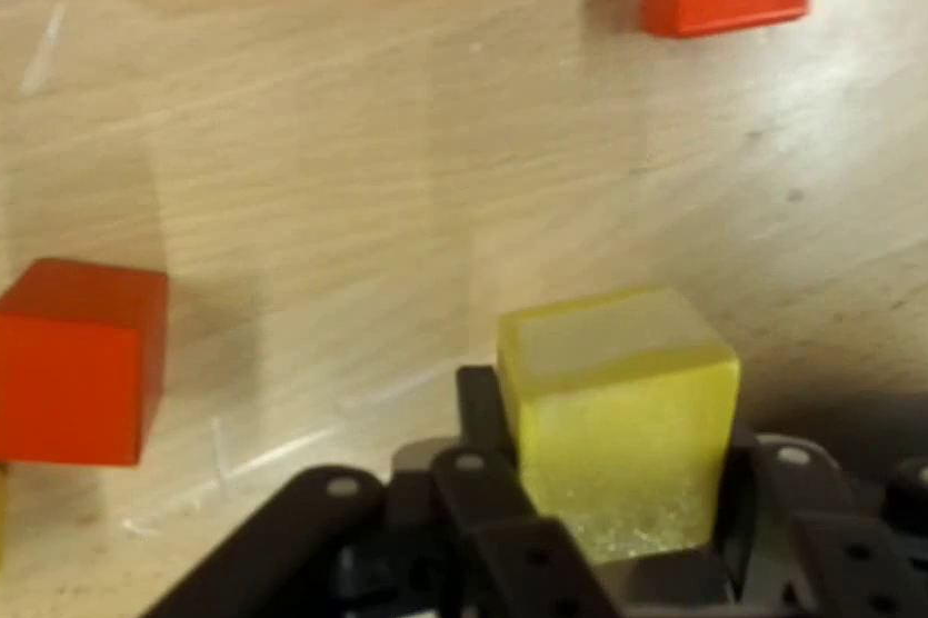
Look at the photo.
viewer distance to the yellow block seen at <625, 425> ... 13.1 cm
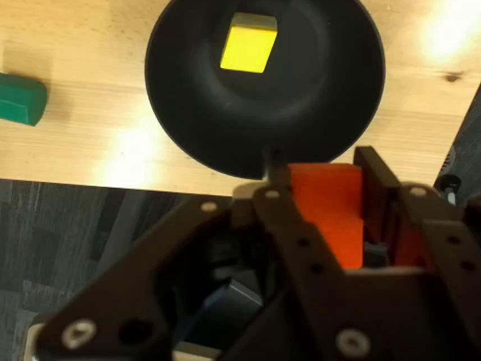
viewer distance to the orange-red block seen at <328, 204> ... 14.7 cm
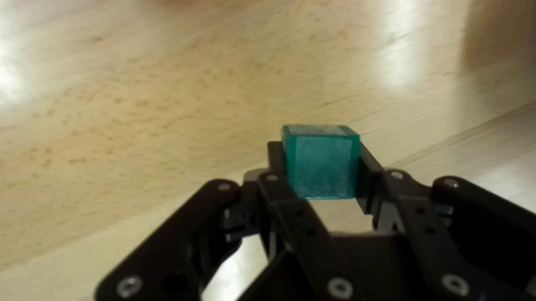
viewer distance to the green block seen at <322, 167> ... 14.1 cm
